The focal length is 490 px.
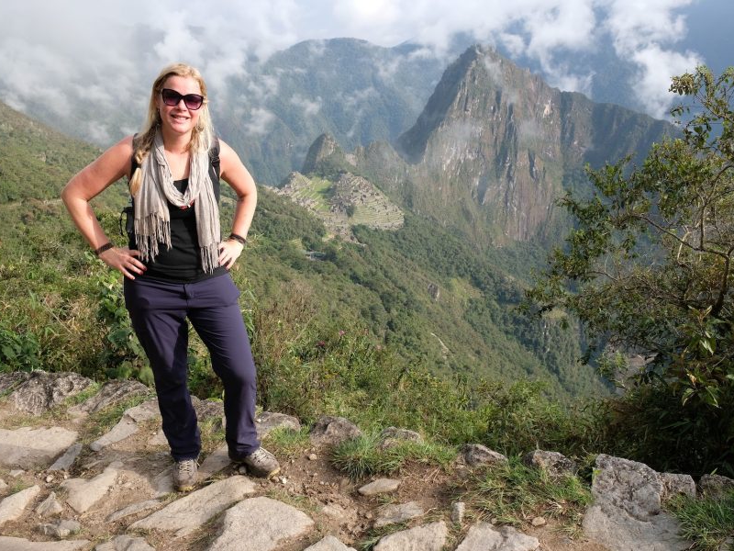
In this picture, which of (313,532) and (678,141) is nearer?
(313,532)

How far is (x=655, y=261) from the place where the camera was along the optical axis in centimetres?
519

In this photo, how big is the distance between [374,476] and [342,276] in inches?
2506

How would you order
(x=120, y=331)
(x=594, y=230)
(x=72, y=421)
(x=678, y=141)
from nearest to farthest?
(x=72, y=421)
(x=120, y=331)
(x=678, y=141)
(x=594, y=230)

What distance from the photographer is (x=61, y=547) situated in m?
1.92

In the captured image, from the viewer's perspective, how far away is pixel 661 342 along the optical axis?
449 centimetres

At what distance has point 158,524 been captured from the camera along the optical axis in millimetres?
2057

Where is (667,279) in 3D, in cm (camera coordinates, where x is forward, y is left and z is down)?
(476, -291, 4)

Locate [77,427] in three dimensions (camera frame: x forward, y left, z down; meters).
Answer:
(3.05, 1.78, 0.93)

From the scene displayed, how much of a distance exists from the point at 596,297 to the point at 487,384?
2.01m

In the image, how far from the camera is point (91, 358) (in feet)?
13.8

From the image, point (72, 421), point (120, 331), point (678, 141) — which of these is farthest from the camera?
point (678, 141)

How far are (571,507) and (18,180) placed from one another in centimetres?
4994

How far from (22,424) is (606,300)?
17.0 feet

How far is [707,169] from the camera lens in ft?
14.2

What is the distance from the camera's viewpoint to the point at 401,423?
14.9 ft

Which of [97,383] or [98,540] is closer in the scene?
[98,540]

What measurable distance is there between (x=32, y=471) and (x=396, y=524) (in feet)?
6.42

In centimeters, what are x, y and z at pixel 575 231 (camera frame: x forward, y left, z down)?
(562, -238, -50)

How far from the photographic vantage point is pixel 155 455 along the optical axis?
2694mm

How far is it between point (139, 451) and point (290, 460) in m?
0.87

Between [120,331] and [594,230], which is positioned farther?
[594,230]

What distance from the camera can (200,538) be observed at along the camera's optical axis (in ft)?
6.45
